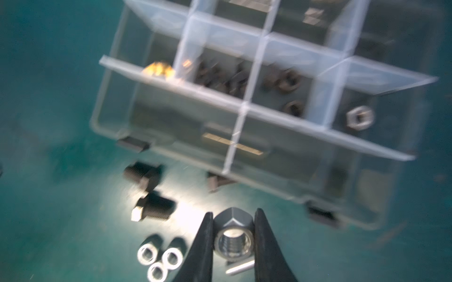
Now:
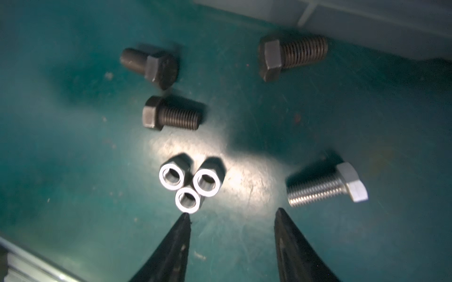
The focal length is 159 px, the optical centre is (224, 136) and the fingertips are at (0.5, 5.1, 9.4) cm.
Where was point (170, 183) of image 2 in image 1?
[145, 260]
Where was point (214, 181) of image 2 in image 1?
[177, 257]
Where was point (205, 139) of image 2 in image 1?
[174, 224]
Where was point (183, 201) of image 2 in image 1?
[154, 273]
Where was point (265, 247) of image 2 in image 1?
out of view
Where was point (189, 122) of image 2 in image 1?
[164, 215]
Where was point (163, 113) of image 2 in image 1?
[147, 209]
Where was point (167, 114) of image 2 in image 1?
[150, 209]
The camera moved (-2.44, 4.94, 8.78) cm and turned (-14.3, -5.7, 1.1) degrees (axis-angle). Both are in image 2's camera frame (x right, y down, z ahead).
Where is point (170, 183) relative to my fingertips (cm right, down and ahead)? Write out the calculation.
In image 1: (145, 260)
Lens distortion: small, but non-square pixels can throw off triangulation
Depth ≈ 14.0 cm
Right of the camera ≈ -4.8 cm
Down from the camera ≈ 3.9 cm
Offset = (right, down, depth) - fingertips = (-4.8, 3.9, 14.0) - (0.5, 5.1, 9.4) = (-5.3, -1.2, 4.6) cm
Would closing now pinch that exact spot? no
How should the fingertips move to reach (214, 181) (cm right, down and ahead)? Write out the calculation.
In image 1: (177, 257)
Lens distortion: small, but non-square pixels can throw off triangulation
Depth ≈ 13.7 cm
Right of the camera ≈ -0.9 cm
Down from the camera ≈ 3.6 cm
Offset = (right, down, depth) - fingertips = (-0.9, 3.6, 13.7) - (0.5, 5.1, 9.4) = (-1.4, -1.5, 4.3) cm
Would closing now pinch that exact spot? no
